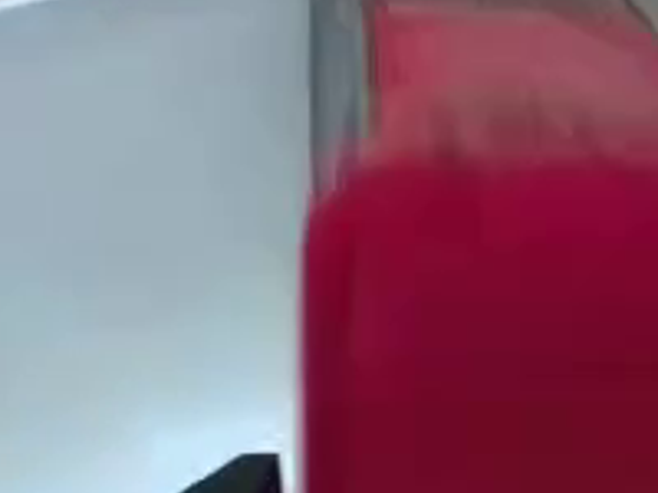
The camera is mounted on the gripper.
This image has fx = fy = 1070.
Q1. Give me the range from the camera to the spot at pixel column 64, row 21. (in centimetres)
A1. 19.1 cm

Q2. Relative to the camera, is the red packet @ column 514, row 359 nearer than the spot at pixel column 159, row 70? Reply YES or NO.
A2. YES

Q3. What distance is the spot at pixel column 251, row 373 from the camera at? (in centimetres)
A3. 23.2 cm

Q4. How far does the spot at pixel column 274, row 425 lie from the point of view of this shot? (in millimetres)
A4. 241 mm

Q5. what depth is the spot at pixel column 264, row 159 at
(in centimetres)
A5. 20.4 cm

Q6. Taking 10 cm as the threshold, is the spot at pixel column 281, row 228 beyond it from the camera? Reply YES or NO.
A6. YES

